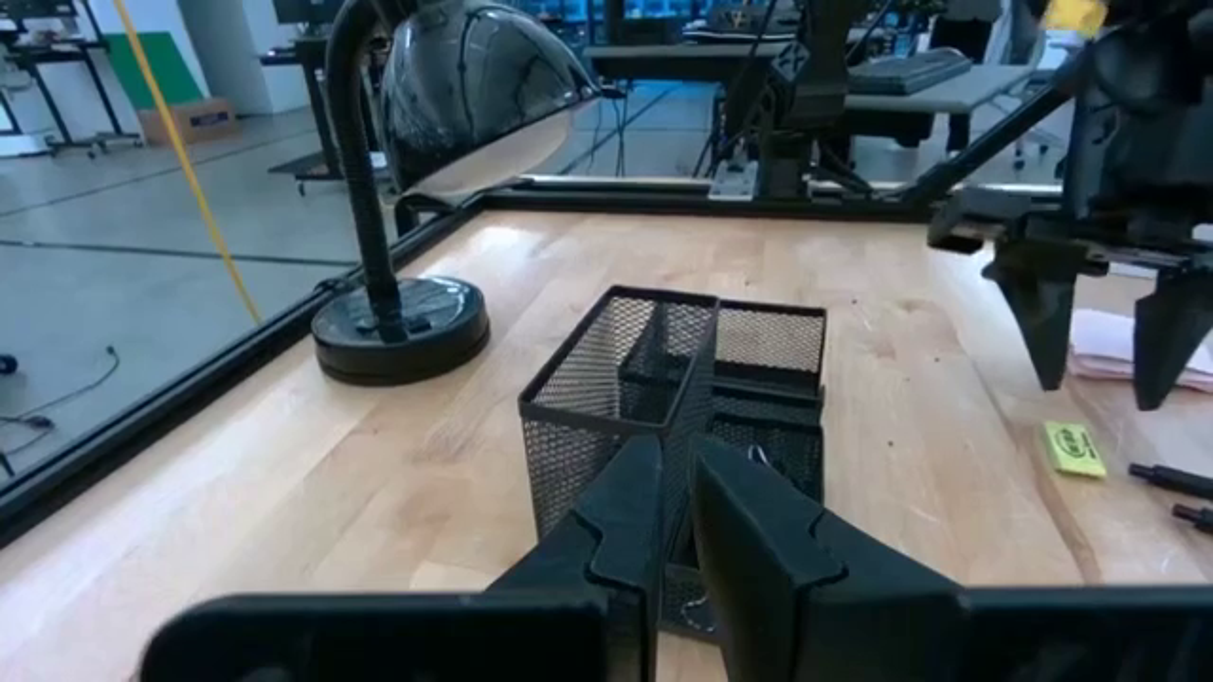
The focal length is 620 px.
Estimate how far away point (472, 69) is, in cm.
31.0
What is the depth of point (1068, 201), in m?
0.324
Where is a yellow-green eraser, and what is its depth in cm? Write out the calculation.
Position in the image: (1071, 446)
Edge pixels: (1049, 449), (1096, 449)
Span in the image = 1096 - 1049 = 47 px
Real span ≈ 2.5 cm
Distance = focal length × real span / span in the image = 620 × 2.5 / 47 = 33.0 cm
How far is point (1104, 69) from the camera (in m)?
0.327
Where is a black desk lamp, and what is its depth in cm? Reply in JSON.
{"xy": [486, 82], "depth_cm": 30.9}
